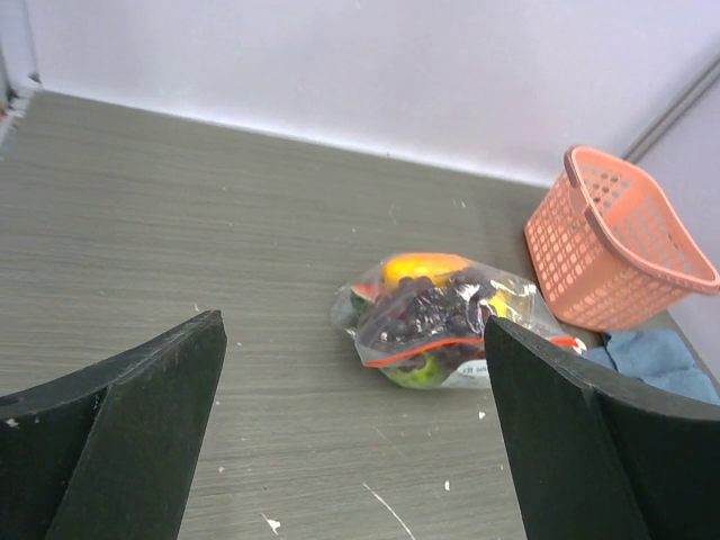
[request] What's the range from the camera to the zipper at 447,340? Use a full sentence.
[reply] The camera sees the zipper at 447,340 at a depth of 427 mm.
[request] What distance separates the orange-yellow fruit at 422,268 from the camera? Use a full sentence.
[reply] The orange-yellow fruit at 422,268 has a depth from the camera of 511 mm.
[request] Kindly provide the distance between the orange-yellow fruit at 422,268 and the zipper at 447,340. Use a full sentence.
[reply] The Euclidean distance from the orange-yellow fruit at 422,268 to the zipper at 447,340 measures 110 mm.
